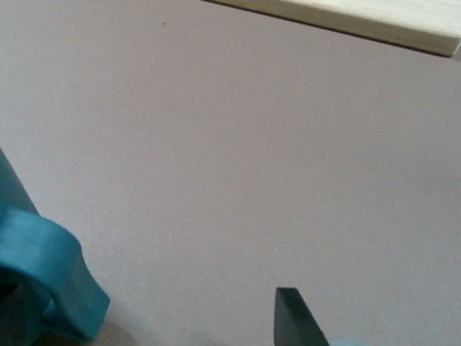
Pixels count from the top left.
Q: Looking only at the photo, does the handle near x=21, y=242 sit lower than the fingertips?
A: no
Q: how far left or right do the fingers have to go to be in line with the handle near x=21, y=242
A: 3.4 cm left
